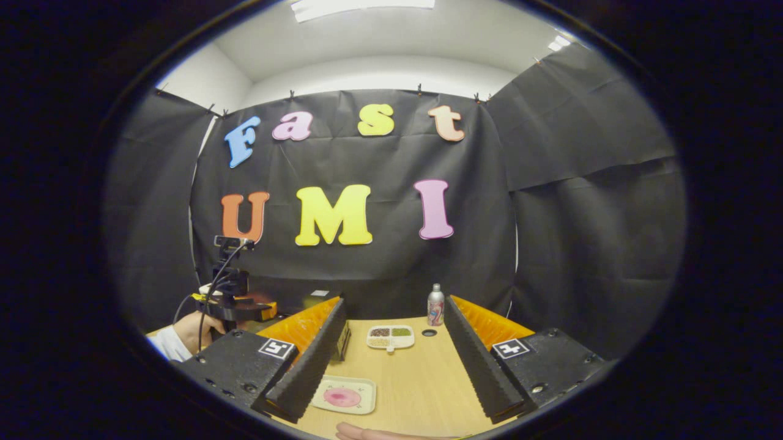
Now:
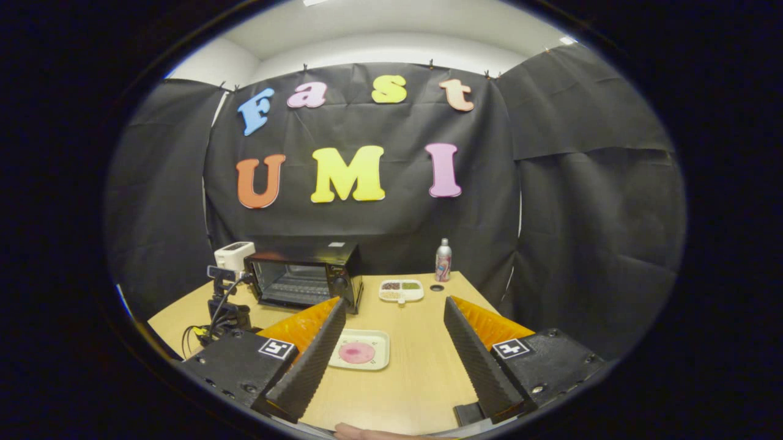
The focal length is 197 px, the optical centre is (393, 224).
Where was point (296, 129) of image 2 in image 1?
[280, 165]
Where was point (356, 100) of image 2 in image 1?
[342, 133]
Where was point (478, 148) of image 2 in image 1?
[470, 181]
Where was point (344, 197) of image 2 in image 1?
[329, 240]
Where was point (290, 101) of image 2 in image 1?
[275, 133]
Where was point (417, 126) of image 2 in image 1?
[405, 162]
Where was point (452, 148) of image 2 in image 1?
[443, 184]
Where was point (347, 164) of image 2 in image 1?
[332, 205]
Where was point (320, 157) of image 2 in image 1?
[304, 197]
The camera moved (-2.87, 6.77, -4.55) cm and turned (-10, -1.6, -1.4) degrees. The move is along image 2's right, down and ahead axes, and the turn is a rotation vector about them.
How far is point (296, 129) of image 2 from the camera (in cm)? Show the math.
Same point in image 1: (280, 165)
Lens distortion: too large to triangulate
Depth by eye ≈ 80.8 cm
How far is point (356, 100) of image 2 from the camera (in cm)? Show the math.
Same point in image 1: (342, 133)
Lens distortion: too large to triangulate
Depth by eye ≈ 81.4 cm
